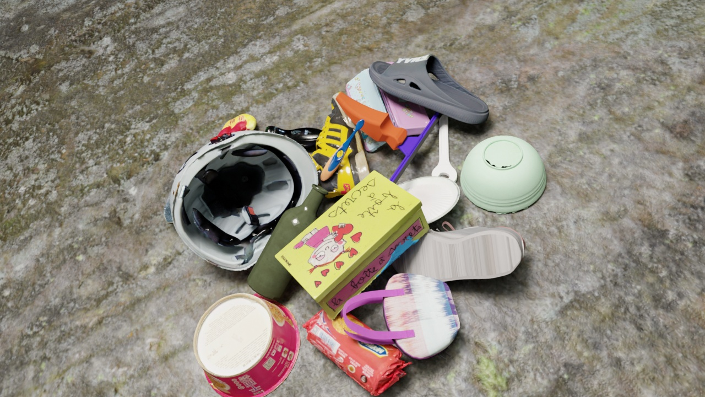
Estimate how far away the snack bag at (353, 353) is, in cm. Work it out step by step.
Opposite edges: (317, 312), (398, 381)
Real size across the view ≈ 16.5 cm
Size in pixels = sqrt((398 - 317)^2 + (381 - 312)^2) = 106 px
Focal length ≈ 510 px
Distance = focal length * real size / size in pixels = 510 * 16.5 / 106 = 79.4 cm
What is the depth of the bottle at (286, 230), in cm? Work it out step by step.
Opposite edges: (319, 186), (260, 294)
Real size across the view ≈ 21.3 cm
Size in pixels = sqrt((319 - 260)^2 + (294 - 186)^2) = 123 px
Distance = focal length * real size / size in pixels = 510 * 21.3 / 123 = 88.3 cm
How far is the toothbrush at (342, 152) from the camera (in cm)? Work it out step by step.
Opposite edges: (364, 120), (321, 180)
Real size across the view ≈ 13.4 cm
Size in pixels = sqrt((364 - 321)^2 + (180 - 120)^2) = 74 px
Distance = focal length * real size / size in pixels = 510 * 13.4 / 74 = 92.4 cm
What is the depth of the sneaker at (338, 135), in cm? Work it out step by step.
Opposite edges: (331, 99), (357, 183)
Real size across the view ≈ 17.5 cm
Size in pixels = sqrt((357 - 331)^2 + (183 - 99)^2) = 88 px
Distance = focal length * real size / size in pixels = 510 * 17.5 / 88 = 101.4 cm
